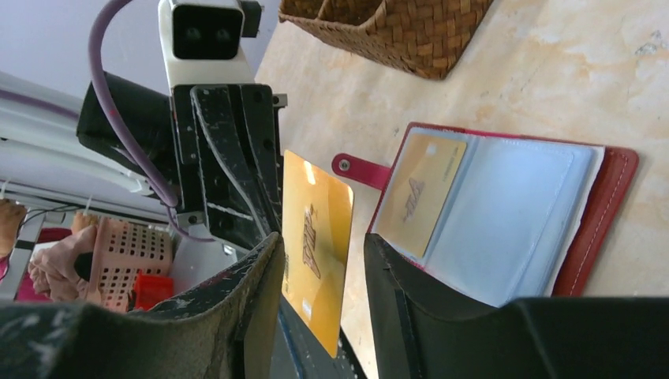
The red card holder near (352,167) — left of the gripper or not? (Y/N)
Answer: N
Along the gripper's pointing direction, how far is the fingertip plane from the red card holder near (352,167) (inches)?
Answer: 5.2in
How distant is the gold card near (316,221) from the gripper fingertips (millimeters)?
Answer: 9mm
